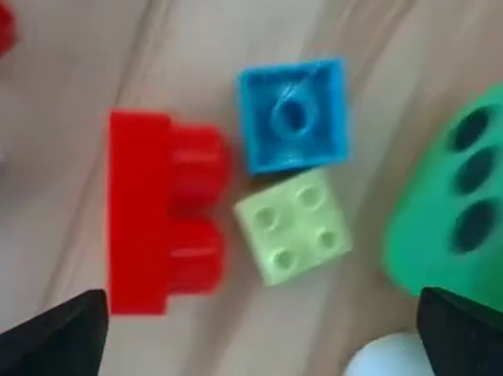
If a sheet were pulled sideways across the picture so it covered the pale green brick at (x=293, y=228) before the red brick at (x=160, y=232), which side would it come from, right or left? Answer: right
Poking the red brick at (x=160, y=232) so it moves toward the image's vertical centre line: left or right side? Answer: left
